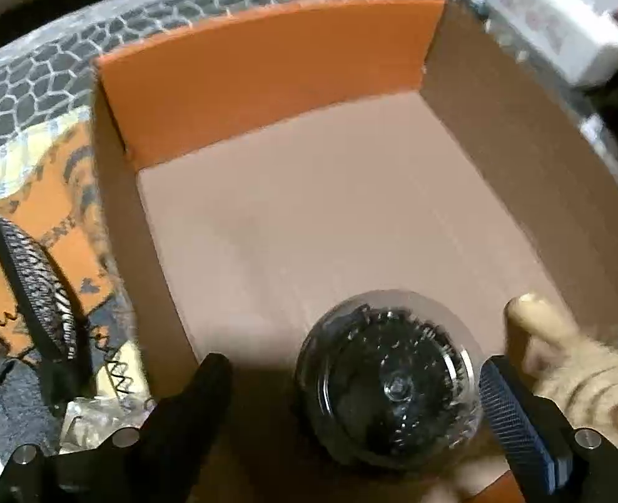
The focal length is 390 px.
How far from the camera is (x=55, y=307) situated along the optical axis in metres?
0.167

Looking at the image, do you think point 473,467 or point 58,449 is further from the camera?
point 473,467

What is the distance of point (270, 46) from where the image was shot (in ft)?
0.679

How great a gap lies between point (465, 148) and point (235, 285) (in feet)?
0.652

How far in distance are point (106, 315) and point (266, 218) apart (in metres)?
0.115

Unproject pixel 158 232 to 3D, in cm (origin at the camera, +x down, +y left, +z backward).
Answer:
(-1.2, 9.3, -22.5)

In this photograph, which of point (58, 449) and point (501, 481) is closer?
point (58, 449)

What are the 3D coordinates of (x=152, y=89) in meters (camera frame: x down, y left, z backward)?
(-0.090, 0.090, -0.192)

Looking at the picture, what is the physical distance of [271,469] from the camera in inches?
7.03

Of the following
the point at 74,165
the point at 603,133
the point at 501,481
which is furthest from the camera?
the point at 603,133

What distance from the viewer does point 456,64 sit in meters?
0.247

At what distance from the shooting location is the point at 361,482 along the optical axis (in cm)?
17.9

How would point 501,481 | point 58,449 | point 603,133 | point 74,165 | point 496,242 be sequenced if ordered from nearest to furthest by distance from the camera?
point 58,449 → point 501,481 → point 74,165 → point 496,242 → point 603,133

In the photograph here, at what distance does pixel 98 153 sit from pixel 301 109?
6.21 inches

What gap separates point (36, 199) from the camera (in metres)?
0.218

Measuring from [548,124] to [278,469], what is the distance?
10.12 inches

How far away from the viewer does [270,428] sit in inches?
7.39

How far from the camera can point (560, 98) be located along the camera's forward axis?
1.060 feet

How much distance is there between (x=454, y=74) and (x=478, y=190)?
91 mm

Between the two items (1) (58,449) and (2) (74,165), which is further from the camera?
(2) (74,165)

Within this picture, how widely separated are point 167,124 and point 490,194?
0.752 feet

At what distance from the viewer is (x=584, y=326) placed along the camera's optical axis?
219 mm

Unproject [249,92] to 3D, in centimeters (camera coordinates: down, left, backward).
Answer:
(-10.1, 4.0, -23.2)
